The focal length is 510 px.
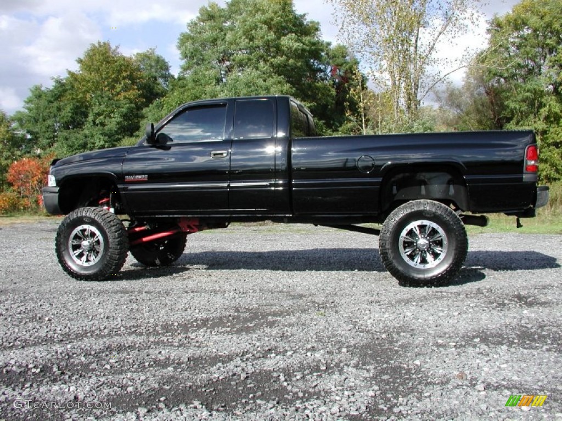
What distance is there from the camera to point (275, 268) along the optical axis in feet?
21.8

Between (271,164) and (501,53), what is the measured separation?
29.3m

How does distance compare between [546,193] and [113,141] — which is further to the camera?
[113,141]

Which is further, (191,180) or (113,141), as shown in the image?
(113,141)

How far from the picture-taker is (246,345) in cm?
352

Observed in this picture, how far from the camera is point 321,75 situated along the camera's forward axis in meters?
42.8

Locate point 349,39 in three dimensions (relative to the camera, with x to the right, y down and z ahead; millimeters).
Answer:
(2447, -6123, 18312)

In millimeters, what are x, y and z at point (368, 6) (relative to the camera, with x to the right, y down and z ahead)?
(3057, -7140, 17859)

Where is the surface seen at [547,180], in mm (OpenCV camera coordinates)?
(19085, -2142, 36625)

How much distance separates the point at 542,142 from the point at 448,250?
3728cm

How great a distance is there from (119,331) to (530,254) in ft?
20.2

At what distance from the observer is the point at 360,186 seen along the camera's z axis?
5.50m

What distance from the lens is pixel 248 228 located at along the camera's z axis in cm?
1316

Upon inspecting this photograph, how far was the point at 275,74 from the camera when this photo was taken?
33.9m

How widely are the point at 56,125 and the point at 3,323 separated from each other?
169 feet

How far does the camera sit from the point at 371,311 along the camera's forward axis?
433 centimetres

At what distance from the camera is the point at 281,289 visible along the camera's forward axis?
17.4ft

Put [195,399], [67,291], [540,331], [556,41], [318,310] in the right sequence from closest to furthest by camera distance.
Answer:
1. [195,399]
2. [540,331]
3. [318,310]
4. [67,291]
5. [556,41]

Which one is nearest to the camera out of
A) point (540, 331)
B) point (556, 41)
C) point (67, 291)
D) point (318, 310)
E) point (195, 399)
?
point (195, 399)

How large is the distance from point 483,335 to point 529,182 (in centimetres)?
225

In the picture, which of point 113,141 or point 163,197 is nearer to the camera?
point 163,197

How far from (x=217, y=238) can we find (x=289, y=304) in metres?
6.41

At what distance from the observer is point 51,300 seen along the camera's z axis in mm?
4914
